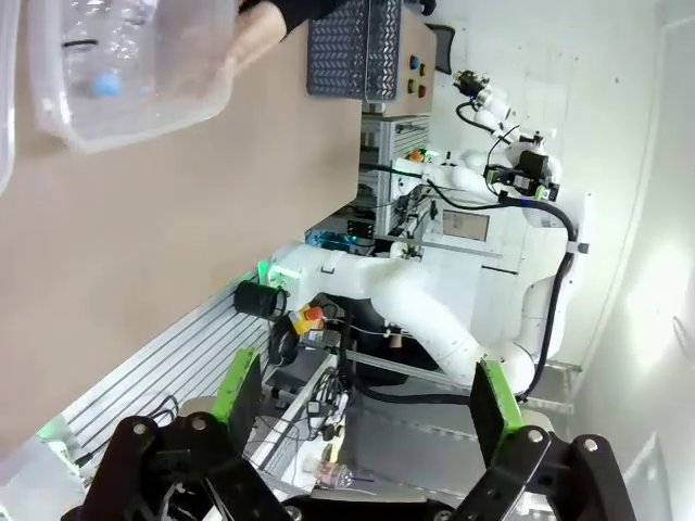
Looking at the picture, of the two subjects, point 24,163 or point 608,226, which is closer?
point 24,163

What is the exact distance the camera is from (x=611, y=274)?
2.952m

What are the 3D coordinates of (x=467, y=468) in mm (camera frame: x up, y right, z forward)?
(-1578, 934, 2703)

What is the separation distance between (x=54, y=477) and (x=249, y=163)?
0.570m

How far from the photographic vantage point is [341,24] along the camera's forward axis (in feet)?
2.113

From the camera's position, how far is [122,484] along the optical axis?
73 millimetres

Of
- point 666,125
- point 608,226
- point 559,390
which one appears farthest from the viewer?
point 559,390

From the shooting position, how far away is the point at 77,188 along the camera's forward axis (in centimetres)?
34.0

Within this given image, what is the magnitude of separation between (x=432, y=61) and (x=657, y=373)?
2.529 meters

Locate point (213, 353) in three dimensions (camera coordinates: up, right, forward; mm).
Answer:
(-201, -311, 861)

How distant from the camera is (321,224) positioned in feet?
7.281

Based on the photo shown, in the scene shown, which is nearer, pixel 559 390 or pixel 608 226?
pixel 608 226

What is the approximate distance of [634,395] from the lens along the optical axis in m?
2.210

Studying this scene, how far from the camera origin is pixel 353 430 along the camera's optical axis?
3.043m

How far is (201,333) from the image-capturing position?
80.9cm

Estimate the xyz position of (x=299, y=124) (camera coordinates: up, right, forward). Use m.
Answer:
(0.281, -0.096, 0.743)

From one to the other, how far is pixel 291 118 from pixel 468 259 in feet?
6.006

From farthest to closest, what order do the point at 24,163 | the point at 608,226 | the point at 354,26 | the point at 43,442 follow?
1. the point at 608,226
2. the point at 354,26
3. the point at 43,442
4. the point at 24,163

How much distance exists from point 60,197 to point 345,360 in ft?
3.799

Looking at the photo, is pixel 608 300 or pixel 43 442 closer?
pixel 43 442

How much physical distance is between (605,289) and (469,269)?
1.731 m

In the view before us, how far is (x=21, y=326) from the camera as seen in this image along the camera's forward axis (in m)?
0.295

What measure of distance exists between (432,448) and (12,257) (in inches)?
122.90
